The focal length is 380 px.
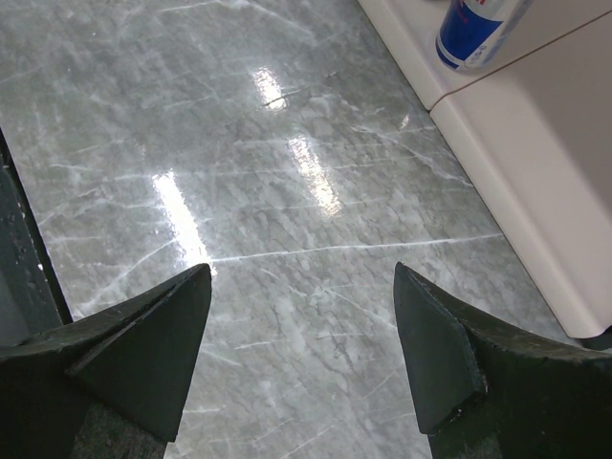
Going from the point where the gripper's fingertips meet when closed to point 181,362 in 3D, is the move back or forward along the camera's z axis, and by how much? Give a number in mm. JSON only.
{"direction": "back", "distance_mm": 33}

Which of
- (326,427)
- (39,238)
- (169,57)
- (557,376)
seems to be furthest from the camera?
(169,57)

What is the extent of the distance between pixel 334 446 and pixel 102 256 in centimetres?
26.0

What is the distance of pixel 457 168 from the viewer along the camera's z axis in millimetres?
343

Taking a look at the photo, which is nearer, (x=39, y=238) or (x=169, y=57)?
(x=39, y=238)

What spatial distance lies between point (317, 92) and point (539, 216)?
224mm

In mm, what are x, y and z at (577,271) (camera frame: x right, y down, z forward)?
(213, 35, 300)

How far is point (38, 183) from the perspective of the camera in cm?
34.9

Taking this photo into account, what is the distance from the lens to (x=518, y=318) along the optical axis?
32.0cm

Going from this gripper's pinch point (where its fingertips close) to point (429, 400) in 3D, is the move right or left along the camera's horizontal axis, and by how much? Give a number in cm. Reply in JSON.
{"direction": "right", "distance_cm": 3.7}

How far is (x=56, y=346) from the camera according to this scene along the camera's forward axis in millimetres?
69

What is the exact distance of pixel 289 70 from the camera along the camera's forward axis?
1.188 feet

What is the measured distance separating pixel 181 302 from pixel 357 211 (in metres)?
0.24

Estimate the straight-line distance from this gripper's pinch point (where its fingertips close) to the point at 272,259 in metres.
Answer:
0.19

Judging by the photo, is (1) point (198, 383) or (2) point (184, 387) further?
(1) point (198, 383)

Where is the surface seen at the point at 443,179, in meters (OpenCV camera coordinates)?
(0.119, -0.044, 0.341)

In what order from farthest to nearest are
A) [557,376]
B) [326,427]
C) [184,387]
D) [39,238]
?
[39,238], [326,427], [184,387], [557,376]

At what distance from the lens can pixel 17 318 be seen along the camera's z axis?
32.8 cm

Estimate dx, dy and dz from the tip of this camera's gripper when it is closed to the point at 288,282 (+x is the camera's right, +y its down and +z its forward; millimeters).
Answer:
(-16, 30, 180)

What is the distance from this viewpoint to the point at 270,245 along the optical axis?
335 mm

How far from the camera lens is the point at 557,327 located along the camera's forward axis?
31.8 cm

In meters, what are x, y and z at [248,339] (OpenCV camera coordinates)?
(-0.056, 0.097, 0.322)

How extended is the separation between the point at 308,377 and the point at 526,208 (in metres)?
0.23

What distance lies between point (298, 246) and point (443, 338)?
0.25 m

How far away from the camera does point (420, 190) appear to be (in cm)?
34.0

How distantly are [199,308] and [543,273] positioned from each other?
0.29m
